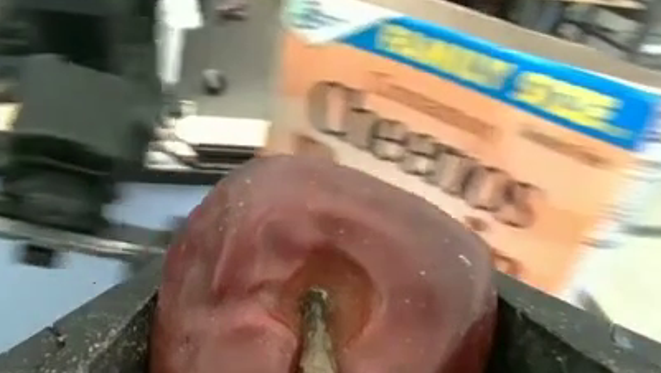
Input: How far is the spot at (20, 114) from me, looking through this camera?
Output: 19.6 centimetres
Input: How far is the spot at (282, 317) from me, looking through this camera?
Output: 7.8 centimetres
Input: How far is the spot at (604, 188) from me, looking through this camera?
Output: 26.6 centimetres
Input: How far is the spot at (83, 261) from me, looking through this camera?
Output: 48.6 centimetres
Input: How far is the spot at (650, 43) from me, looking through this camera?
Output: 350.8 centimetres
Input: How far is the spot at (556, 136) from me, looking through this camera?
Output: 26.7 centimetres
